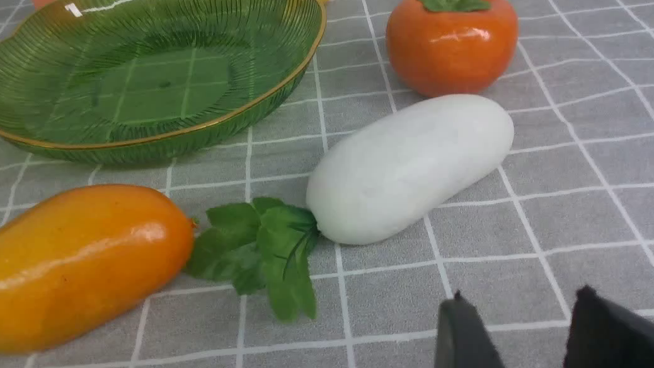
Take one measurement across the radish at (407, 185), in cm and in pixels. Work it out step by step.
Physical size ≈ 16.6 cm
Opposite edges: (227, 281), (514, 129)
Size in the image = √((514 - 227)² + (281 - 129)²) = 325 px
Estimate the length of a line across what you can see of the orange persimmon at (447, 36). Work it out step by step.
Physical size ≈ 7.7 cm
Opposite edges: (385, 42), (517, 30)
Size in the image = √((517 - 385)² + (42 - 30)²) = 133 px
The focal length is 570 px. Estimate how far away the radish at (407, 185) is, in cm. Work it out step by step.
Depth = focal length × physical size / size in the image = 570 × 16.6 / 325 = 29.1 cm
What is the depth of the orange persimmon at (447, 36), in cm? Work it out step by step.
Depth = focal length × physical size / size in the image = 570 × 7.7 / 133 = 33.0 cm
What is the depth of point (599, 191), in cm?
29.5
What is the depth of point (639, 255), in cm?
26.3
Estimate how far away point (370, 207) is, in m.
0.262
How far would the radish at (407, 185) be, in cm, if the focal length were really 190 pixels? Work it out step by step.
Depth = focal length × physical size / size in the image = 190 × 16.6 / 325 = 9.7 cm
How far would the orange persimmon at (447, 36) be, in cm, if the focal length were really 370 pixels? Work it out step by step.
Depth = focal length × physical size / size in the image = 370 × 7.7 / 133 = 21.4 cm
